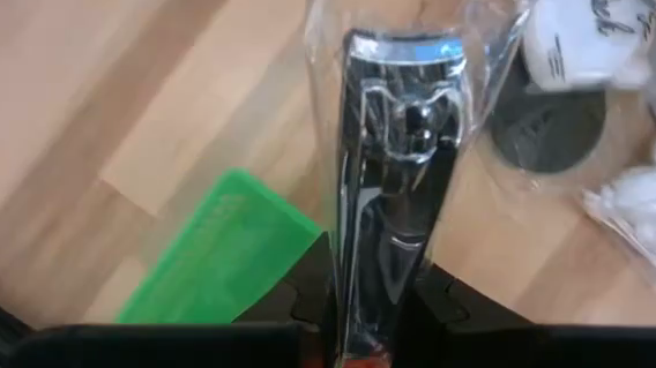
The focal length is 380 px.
- What's the distance from my viewpoint to the point at (169, 335)? (Unit: centimeters)
- Roughly 3.4 cm.
- What distance separates the black discs near (549, 128) from the camera? (Unit: centimeters)
- Roughly 22.4 cm.
- Distance of the point at (72, 195) from the lens? (Unit: centimeters)
- Roughly 23.0 cm.
- How far is the point at (184, 110) from me, looking through this camera? (Unit: centimeters)
- Roughly 23.0 cm.
- What's the camera depth reading for the point at (529, 189)? (Unit: centimeters)
- Roughly 23.9 cm.
